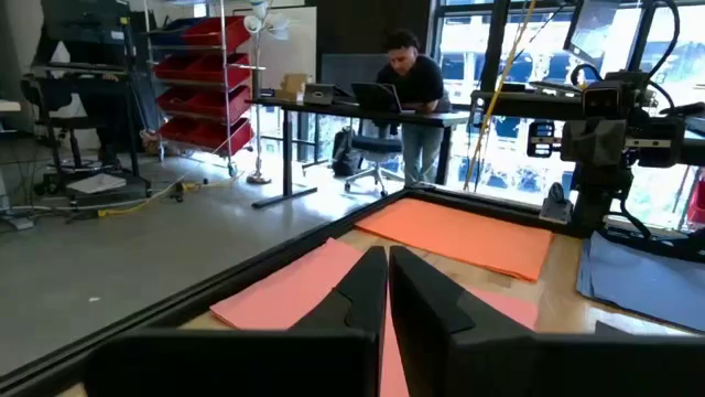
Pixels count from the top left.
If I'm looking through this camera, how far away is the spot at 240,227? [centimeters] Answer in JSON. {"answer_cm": 235.7}
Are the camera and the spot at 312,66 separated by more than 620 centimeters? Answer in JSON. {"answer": false}
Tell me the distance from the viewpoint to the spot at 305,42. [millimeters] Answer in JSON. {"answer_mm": 2944}
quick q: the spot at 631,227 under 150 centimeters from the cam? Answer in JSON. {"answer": true}
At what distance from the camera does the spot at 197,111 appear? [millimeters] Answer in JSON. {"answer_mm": 2898}
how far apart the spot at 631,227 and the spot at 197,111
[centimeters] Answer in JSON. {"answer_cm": 298.4}
